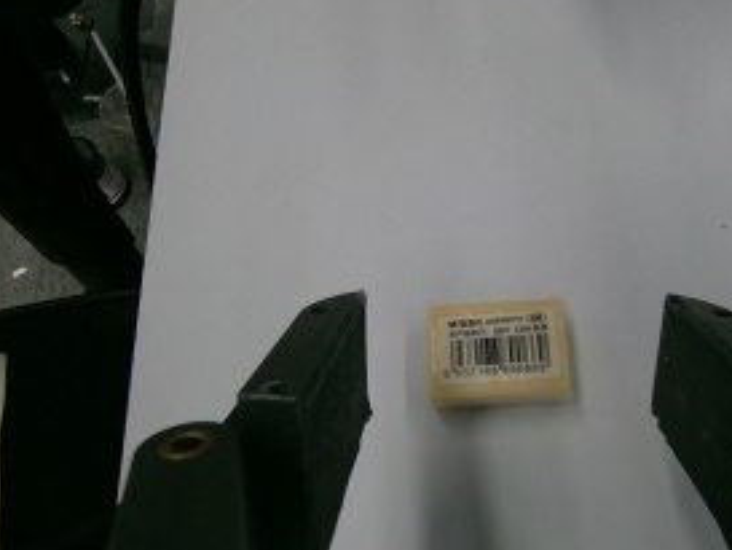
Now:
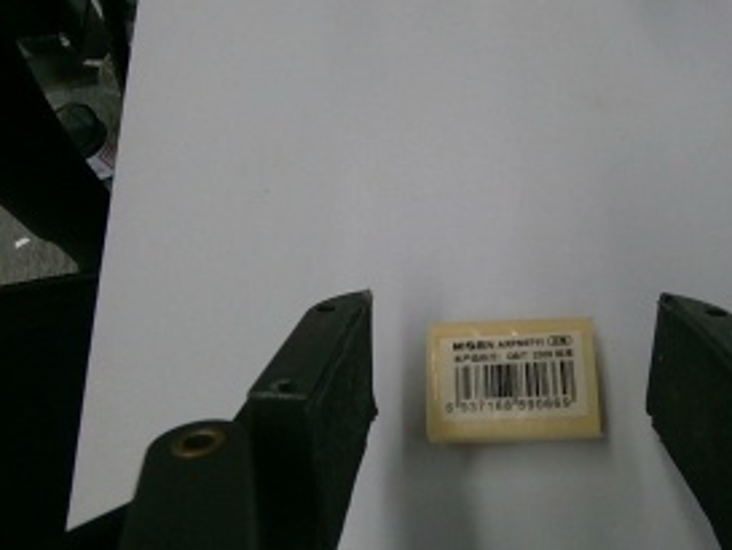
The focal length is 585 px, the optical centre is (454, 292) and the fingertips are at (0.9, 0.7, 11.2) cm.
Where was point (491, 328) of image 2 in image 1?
[480, 308]
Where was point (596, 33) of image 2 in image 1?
[567, 66]
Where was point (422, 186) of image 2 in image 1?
[419, 196]
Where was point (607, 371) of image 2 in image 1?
[576, 341]
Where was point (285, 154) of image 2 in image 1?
[300, 171]
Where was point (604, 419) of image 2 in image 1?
[574, 381]
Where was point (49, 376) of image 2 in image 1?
[70, 384]
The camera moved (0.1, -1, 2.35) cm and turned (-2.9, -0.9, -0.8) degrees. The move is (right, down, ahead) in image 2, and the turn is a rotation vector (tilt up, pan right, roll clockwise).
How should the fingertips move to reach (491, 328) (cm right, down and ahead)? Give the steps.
In image 1: (480, 308)
Lens distortion: small
Without the rotation = (480, 308) rotated by (2.9, 0.9, 0.8) degrees = (489, 279)
Parallax in y = 279 − 328 = -49 px
Pixels from centre = 279 − 292 = -13 px
Depth = (focal length × move down − pixels from centre × move ahead) / parallax = (585 × (-1) − (-13) × 2.35) / (-49) = (-585 − (-30.55)) / (-49) = -554.45 / (-49) = 11.3 cm
Right of the camera = (x − centre x) × depth / focal length = (491 − 454) × 11.3 / 585 = 0.7 cm
Down from the camera = (y − centre y) × depth / focal length = (328 − 292) × 11.3 / 585 = 0.7 cm
Offset = (right, down, depth) − fingertips = (0.7, 0.7, 11.3) − (0.9, 0.7, 11.2) = (-0.2, 0.0, 0.1) cm
Between the fingers? yes
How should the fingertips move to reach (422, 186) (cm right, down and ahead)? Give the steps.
In image 1: (419, 196)
Lens distortion: small
Without the rotation = (419, 196) rotated by (2.9, 0.9, 0.8) degrees = (429, 165)
Parallax in y = 165 − 186 = -21 px
Pixels from centre = 165 − 292 = -127 px
Depth = (focal length × move down − pixels from centre × move ahead) / parallax = (585 × (-1) − (-127) × 2.35) / (-21) = (-585 − (-298.45)) / (-21) = -286.55 / (-21) = 13.6 cm
Right of the camera = (x − centre x) × depth / focal length = (422 − 454) × 13.6 / 585 = -0.7 cm
Down from the camera = (y − centre y) × depth / focal length = (186 − 292) × 13.6 / 585 = -2.5 cm
Offset = (right, down, depth) − fingertips = (-0.7, -2.5, 13.6) − (0.9, 0.7, 11.2) = (-1.6, -3.2, 2.4) cm
Between the fingers? no
